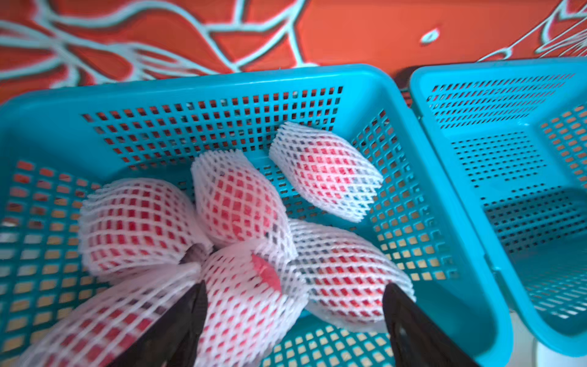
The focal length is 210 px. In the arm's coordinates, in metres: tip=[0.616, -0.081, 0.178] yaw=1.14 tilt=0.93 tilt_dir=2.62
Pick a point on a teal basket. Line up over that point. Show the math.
Teal basket: pixel (80, 138)
Where the gripper would land: (286, 290)
Gap right in the image ≈ -0.197 m
Gap up in the image ≈ 0.120 m
Image right, in the arm's axes = (cos(yaw), sin(yaw)) = (cos(1.14), sin(1.14)) = (0.418, 0.909)
Image up, in the arm's axes = (-sin(yaw), cos(yaw)) = (-0.909, 0.418)
Move = gap right × image right + gap up × image up = -0.197 × (0.418, 0.909) + 0.120 × (-0.909, 0.418) = (-0.191, -0.129) m
Goal = tip + move = (0.616, -0.081) + (-0.191, -0.129) = (0.425, -0.210) m
Distance to move = √((-0.191)² + (-0.129)²) = 0.230 m
Already lined up (within 0.02 m)? 0.230 ≥ 0.02, so no
